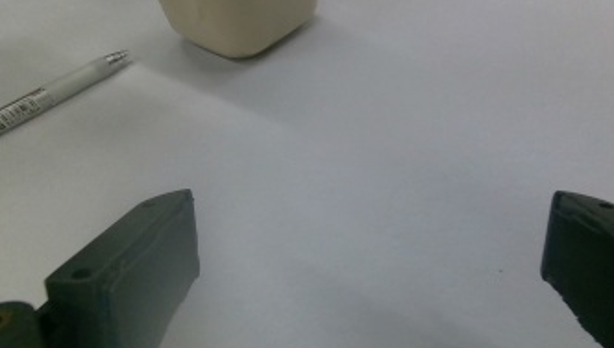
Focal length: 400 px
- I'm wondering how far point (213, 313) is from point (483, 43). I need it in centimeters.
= 20.5
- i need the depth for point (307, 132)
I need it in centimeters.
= 20.1
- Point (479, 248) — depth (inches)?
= 5.7
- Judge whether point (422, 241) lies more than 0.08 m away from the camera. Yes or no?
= yes
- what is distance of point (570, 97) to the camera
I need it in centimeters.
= 19.0
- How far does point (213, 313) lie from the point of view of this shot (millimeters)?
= 145
